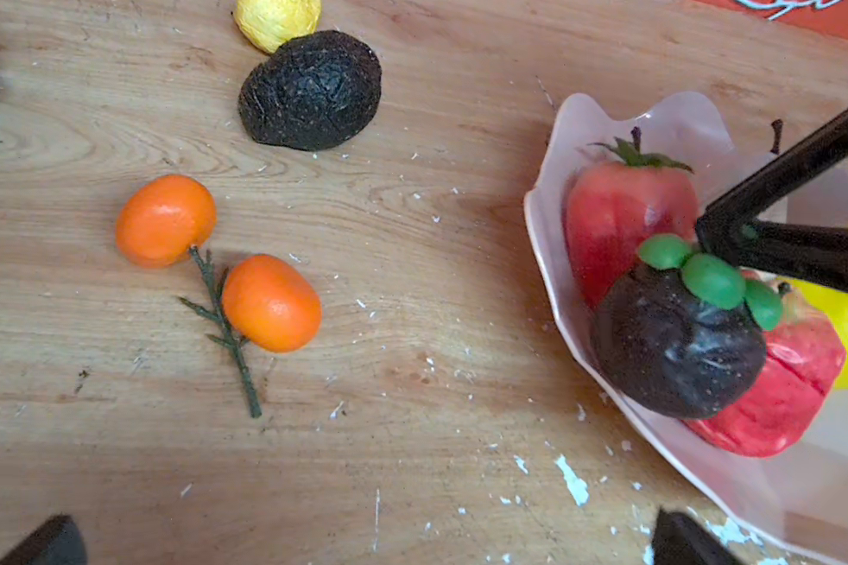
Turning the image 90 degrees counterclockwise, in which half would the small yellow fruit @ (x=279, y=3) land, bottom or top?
Bottom.
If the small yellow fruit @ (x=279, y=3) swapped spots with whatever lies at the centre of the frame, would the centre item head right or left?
Left.
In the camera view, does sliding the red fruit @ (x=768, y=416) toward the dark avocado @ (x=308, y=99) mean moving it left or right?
Left.
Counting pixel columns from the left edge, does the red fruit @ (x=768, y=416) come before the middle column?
No.
